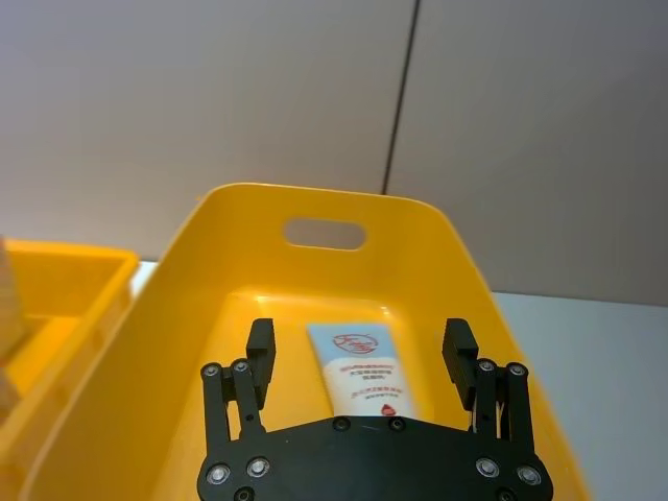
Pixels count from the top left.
<question>From this vantage point, how far off is point <610, 175>, in cm? Roughly is fine. Use a full sentence.</question>
<answer>From the viewpoint of this photo, point <610, 175> is 39 centimetres away.</answer>
<question>Please estimate how far the deep yellow bin seen at <325, 199> lies from point <184, 451>. Measure in cm. Roughly is fine. Use a full sentence.</question>
<answer>Measured in 3D, the distance from the deep yellow bin seen at <325, 199> to point <184, 451> is 22 centimetres.</answer>
<question>Compute the norm of the vector from point <0, 248> to point <425, 333>. Measure in cm. Roughly is fine. Use a full sentence.</question>
<answer>A straight line from point <0, 248> to point <425, 333> would be 33 centimetres long.</answer>
<question>I want to know how far point <263, 260> is from point <610, 175>. Measure in cm. Roughly is fine. Use a full sentence.</question>
<answer>In the real scene, point <263, 260> and point <610, 175> are separated by 34 centimetres, point to point.</answer>
<question>How far does the deep yellow bin seen at <325, 199> lie from the point of view of this shot, in cm? Roughly is fine. Use a full sentence.</question>
<answer>Looking through the camera, the deep yellow bin seen at <325, 199> is about 37 centimetres away.</answer>
<question>Quick one: depth of point <184, 451>, in cm? Roughly is fine. Use a full sentence.</question>
<answer>From where the picture was taken, point <184, 451> is about 27 centimetres away.</answer>
<question>Give me the depth of point <263, 260>. Measure in cm. Roughly is fine. Tell me briefly.</question>
<answer>Measured from the camera, point <263, 260> is 39 centimetres away.</answer>
<question>What's the z-distance of point <425, 333> from the camera, in cm? Roughly is fine. Tell me briefly.</question>
<answer>The distance between the lens and point <425, 333> is 35 centimetres.</answer>
